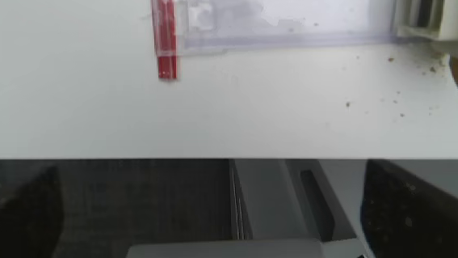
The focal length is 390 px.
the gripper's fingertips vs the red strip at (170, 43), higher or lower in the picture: lower
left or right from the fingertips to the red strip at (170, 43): left
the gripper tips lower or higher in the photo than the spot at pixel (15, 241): higher
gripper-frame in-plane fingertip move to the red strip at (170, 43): left 2.1 cm and up 2.0 cm
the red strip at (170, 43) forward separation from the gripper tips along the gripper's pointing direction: 10.4 cm
